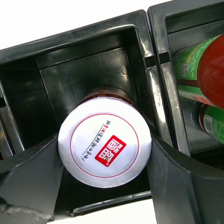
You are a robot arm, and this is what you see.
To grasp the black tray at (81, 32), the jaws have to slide left.
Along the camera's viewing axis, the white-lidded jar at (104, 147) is 11.8 cm out.
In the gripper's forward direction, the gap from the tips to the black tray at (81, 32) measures 3.8 cm.
